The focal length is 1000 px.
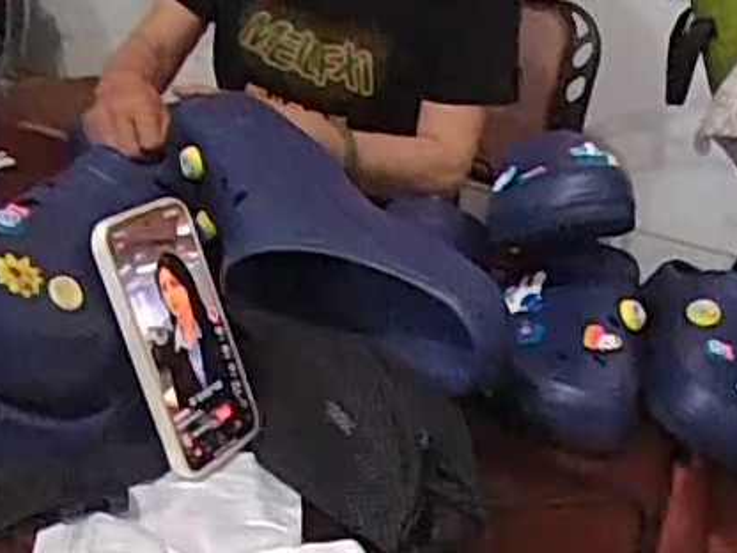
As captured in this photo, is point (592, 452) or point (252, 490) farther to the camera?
point (592, 452)

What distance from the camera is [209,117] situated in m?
0.72

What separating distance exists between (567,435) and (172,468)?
0.28m

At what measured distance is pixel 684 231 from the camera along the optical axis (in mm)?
1833

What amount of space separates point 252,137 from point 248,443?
213mm

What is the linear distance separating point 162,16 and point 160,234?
0.70m

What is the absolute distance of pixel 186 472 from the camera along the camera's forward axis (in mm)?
610

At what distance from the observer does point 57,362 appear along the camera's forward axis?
0.56 metres

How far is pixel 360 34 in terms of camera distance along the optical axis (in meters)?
1.41

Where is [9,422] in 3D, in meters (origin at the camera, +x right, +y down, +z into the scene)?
(-0.207, 0.084, 0.573)

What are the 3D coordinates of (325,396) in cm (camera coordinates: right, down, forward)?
(-2.8, 7.6, 63.6)

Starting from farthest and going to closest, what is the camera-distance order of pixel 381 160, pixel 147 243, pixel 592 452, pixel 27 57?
pixel 27 57, pixel 381 160, pixel 592 452, pixel 147 243

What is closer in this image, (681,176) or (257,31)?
(257,31)

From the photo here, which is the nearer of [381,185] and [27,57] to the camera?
[381,185]

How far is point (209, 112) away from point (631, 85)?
954 mm

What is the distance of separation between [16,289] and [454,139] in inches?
27.23

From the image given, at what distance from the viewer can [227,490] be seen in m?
0.61

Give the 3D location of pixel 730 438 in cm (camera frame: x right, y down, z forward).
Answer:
(26.5, 11.9, 74.2)

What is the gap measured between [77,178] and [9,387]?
0.14m

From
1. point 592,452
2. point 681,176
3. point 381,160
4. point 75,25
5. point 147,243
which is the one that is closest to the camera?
point 147,243

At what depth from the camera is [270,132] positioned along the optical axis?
70.9 centimetres

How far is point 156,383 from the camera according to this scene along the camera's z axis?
601mm

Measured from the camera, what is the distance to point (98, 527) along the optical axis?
55.4cm
